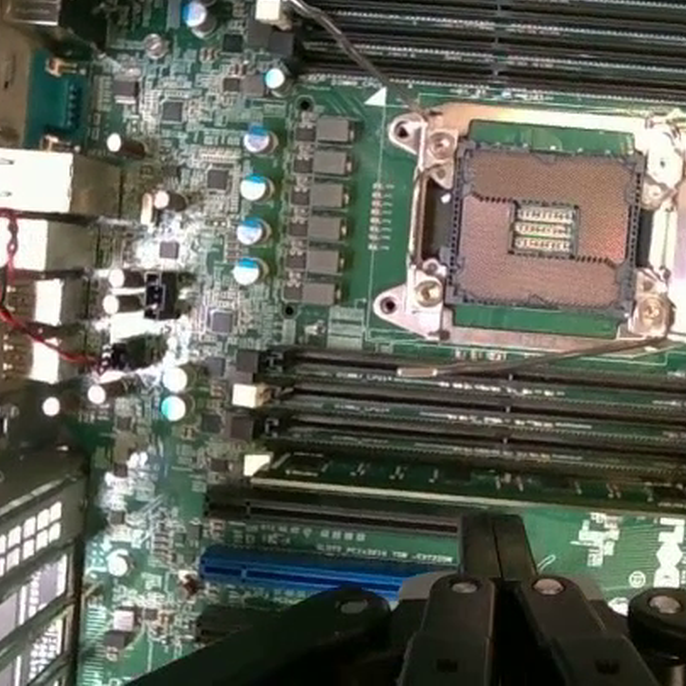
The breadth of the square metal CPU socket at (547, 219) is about 6 cm.
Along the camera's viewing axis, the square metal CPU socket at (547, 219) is 21 cm out.
